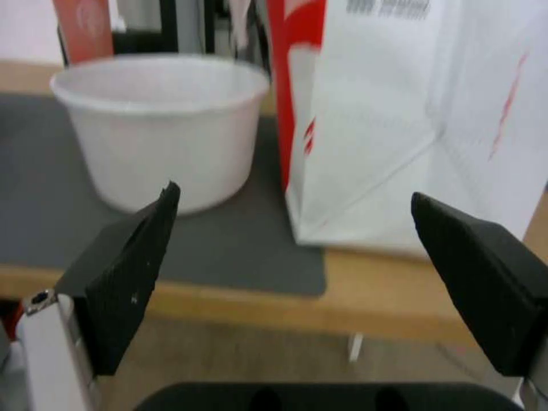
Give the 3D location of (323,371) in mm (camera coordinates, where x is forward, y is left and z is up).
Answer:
(1092, -191, -495)

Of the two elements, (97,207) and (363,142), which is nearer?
(363,142)

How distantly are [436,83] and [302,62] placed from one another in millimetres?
105

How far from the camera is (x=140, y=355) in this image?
1.035m

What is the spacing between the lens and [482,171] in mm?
228

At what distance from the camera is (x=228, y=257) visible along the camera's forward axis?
256 millimetres

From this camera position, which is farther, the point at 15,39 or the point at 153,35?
the point at 15,39

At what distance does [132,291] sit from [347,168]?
7.69 inches

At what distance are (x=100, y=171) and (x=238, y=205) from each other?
14.4cm

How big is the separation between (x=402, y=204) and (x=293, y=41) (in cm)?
14.3

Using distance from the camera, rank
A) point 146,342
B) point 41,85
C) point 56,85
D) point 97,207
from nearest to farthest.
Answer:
point 56,85
point 97,207
point 41,85
point 146,342

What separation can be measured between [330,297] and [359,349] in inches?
42.94

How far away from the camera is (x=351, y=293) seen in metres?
0.237

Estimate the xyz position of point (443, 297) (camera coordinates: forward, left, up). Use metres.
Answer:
(0.241, -0.148, -0.061)

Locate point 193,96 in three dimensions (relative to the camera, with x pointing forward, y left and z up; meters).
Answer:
(0.441, 0.131, 0.130)

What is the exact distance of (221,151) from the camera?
0.281 meters

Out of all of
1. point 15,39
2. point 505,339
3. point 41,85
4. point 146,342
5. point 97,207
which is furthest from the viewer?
point 146,342

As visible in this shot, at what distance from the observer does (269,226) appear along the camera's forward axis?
0.296 metres

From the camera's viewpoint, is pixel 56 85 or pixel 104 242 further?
pixel 56 85

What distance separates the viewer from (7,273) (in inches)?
8.98

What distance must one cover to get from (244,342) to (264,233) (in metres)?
0.945

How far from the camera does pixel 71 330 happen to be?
6.4cm

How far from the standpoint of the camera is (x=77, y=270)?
0.075 m
